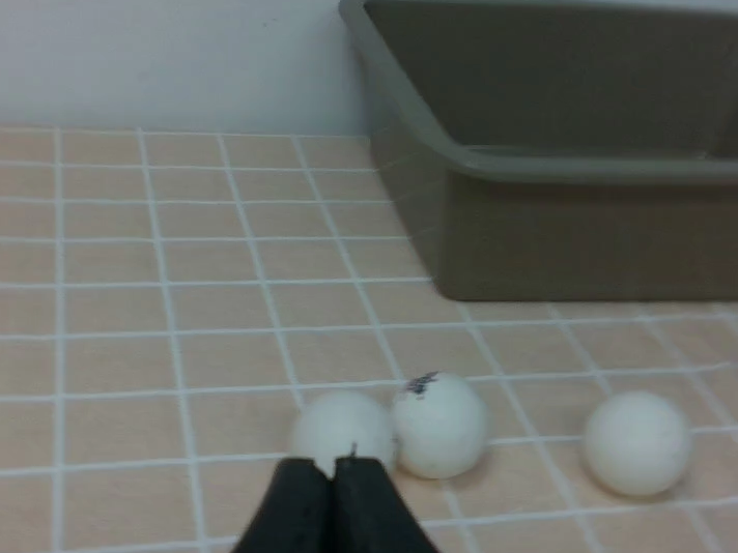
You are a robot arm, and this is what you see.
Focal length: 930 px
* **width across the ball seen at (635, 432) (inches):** 1.6
